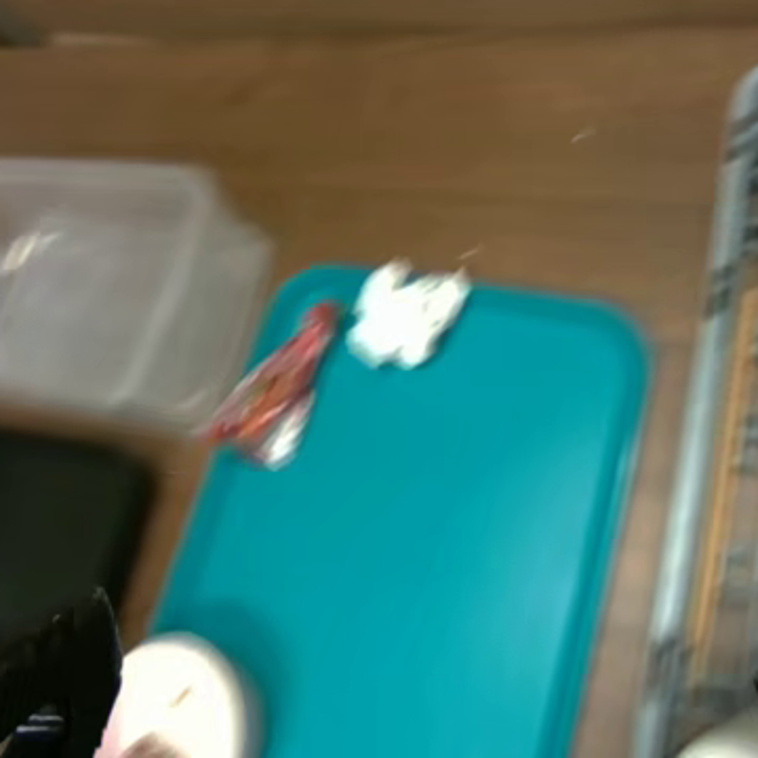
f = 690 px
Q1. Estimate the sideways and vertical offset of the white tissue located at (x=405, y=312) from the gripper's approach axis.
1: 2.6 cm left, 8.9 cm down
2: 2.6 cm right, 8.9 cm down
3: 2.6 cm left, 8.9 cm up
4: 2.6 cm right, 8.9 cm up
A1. 1

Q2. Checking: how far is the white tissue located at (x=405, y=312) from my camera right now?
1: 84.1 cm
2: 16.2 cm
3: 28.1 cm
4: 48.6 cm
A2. 4

